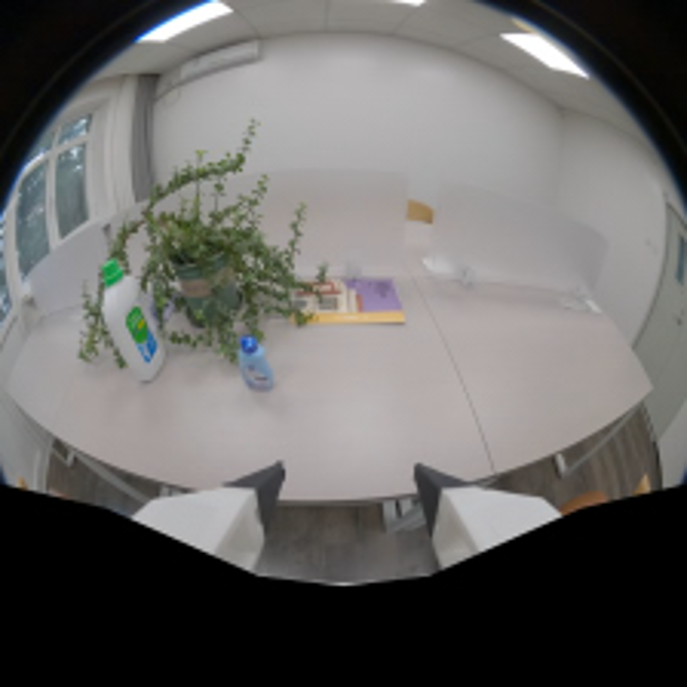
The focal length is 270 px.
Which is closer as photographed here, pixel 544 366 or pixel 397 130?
pixel 544 366

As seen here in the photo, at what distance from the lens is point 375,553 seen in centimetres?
80.6

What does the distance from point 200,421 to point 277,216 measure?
0.50 meters

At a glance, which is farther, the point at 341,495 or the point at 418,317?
the point at 418,317

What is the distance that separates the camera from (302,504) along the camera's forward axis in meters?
0.34

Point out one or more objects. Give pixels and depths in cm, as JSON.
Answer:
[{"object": "big pale table", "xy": [384, 415], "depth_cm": 42.8}, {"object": "taller white jug", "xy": [133, 326], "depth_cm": 38.5}, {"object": "small tan box", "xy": [418, 213], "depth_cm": 160.8}, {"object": "small blue bottle", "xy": [256, 363], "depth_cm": 40.6}, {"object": "potted plant", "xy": [207, 253], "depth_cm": 45.3}]

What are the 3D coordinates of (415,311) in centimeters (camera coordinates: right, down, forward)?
(17.7, -8.4, 64.1)

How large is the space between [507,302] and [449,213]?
322mm

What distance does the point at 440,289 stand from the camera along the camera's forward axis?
0.72 meters

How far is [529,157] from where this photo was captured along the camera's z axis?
5.001ft

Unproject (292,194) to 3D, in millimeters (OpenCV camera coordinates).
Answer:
(-121, -359, 559)

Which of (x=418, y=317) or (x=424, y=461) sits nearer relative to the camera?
(x=424, y=461)

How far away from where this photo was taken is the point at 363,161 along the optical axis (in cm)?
172.5

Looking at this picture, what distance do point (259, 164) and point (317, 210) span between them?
65.44 inches

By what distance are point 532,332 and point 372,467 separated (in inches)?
22.57

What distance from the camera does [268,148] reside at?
1.60m

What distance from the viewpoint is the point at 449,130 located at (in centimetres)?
149.1

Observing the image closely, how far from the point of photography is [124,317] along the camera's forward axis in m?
0.36
